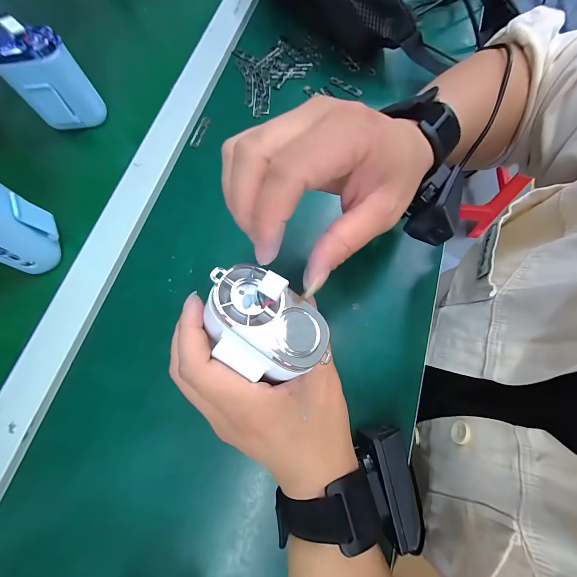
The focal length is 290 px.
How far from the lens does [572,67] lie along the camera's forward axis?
20.5 cm

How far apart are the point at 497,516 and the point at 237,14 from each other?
57.1 cm

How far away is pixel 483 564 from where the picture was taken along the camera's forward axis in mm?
148

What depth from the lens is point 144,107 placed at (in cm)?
69.9

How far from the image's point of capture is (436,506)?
0.208 meters

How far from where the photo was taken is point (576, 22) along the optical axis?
0.539 meters

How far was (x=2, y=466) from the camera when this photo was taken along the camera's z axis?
0.226 meters

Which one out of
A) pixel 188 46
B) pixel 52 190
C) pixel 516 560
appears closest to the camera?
pixel 516 560

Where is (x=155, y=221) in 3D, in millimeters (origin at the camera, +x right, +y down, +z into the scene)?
(-136, -69, 292)

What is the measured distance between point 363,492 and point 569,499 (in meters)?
0.101

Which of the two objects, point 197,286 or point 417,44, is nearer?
point 197,286

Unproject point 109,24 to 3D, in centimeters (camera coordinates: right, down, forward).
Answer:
(-39.5, -58.4, 63.1)

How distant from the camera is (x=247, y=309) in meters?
0.147

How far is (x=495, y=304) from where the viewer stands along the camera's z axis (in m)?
0.196

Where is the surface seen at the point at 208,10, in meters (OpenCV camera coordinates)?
(-0.141, -0.487, 0.501)

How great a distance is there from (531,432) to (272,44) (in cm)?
47.2

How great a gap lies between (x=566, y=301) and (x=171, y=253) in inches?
11.91

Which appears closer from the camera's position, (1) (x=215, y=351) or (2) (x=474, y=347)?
(1) (x=215, y=351)

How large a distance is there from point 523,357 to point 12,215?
1.295ft

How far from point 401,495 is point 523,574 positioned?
0.067m

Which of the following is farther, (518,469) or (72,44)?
(72,44)

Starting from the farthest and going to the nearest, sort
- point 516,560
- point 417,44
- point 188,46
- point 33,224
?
point 188,46 → point 417,44 → point 33,224 → point 516,560

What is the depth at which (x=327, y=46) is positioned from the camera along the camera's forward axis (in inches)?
14.24
